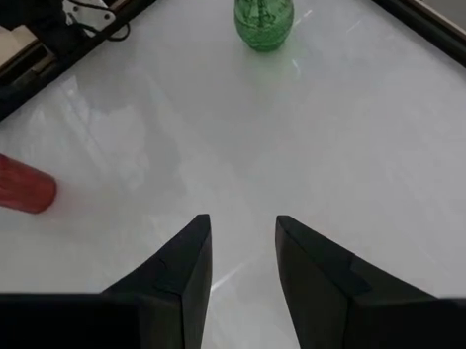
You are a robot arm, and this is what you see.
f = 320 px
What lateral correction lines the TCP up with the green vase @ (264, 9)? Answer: 4.5 centimetres right.
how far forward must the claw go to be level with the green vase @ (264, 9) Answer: 31.8 centimetres.
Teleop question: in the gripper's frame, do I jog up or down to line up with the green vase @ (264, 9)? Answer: Up.
